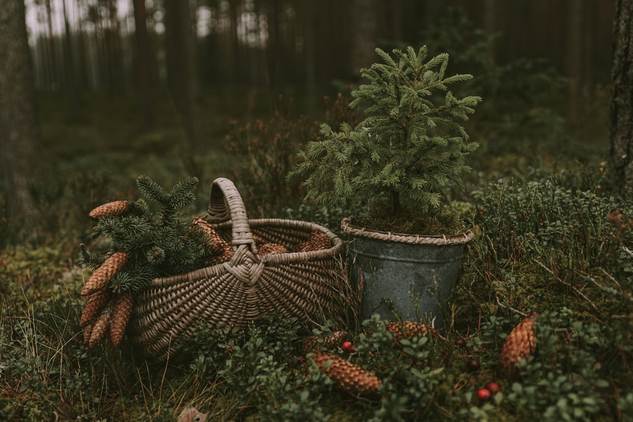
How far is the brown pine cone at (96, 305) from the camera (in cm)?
241.2
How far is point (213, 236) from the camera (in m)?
2.71
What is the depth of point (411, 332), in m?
2.19
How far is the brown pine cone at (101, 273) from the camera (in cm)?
225.8
